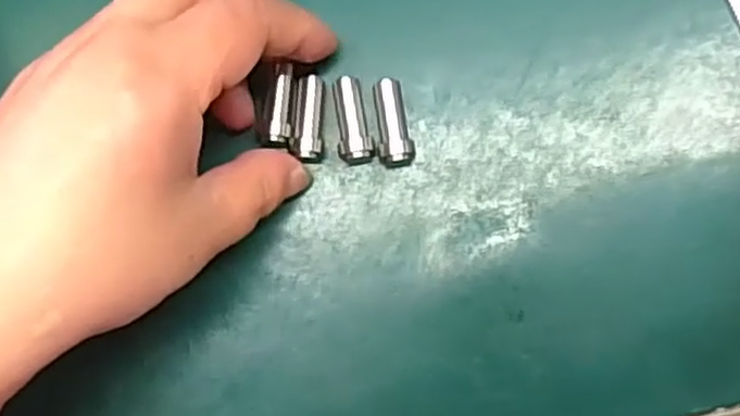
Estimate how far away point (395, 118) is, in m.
0.246
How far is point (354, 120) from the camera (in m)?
0.247
